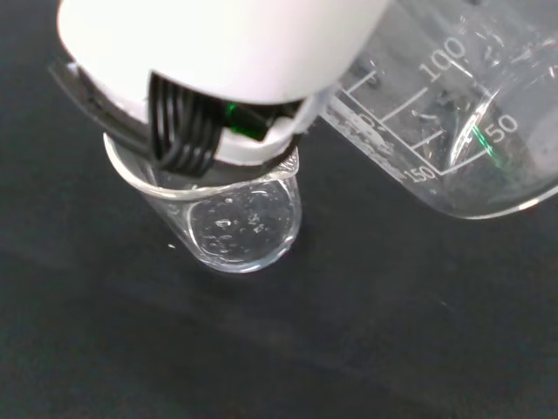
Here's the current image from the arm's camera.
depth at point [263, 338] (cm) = 25.9
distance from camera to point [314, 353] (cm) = 25.3
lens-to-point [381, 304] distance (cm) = 25.9
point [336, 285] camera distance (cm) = 26.5
